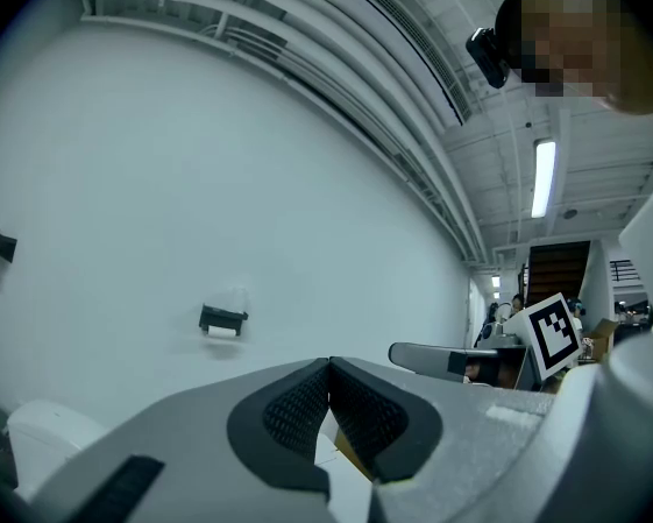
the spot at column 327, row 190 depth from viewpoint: 1.1 m
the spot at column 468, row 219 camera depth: 2.2 m
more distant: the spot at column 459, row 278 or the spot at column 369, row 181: The spot at column 459, row 278
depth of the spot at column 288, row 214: 0.9 m
